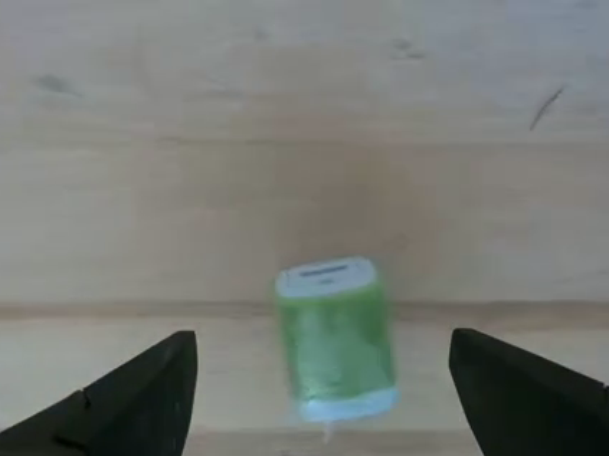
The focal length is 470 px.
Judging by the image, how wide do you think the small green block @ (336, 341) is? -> Around 30 millimetres.
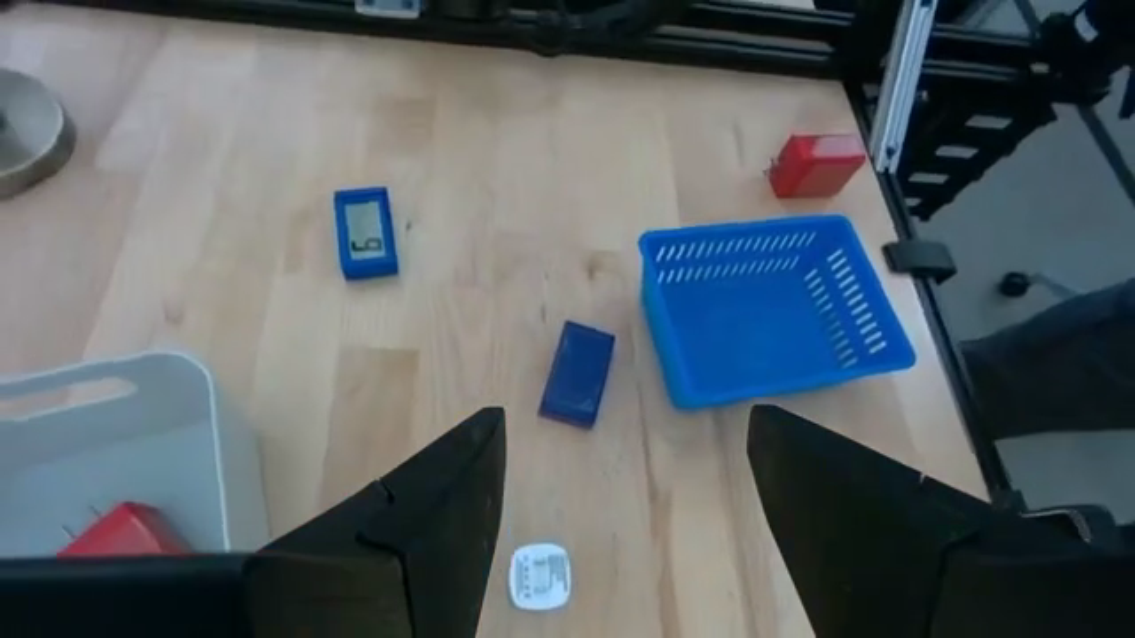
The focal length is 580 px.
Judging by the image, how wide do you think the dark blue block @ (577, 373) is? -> Around 34 millimetres.
